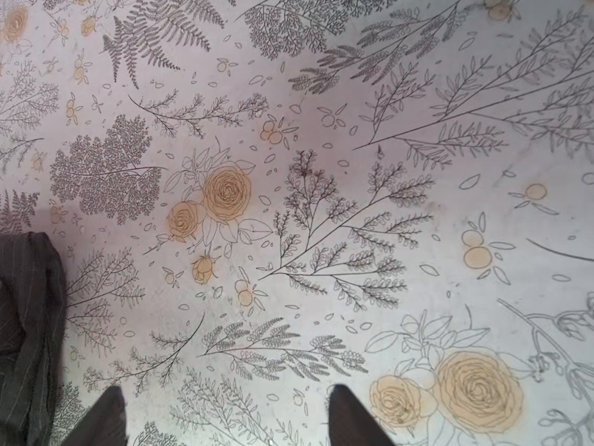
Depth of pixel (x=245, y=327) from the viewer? around 24.4 cm
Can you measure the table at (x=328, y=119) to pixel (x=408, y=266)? around 9.9 cm
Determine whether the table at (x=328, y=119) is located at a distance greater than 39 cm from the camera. nope
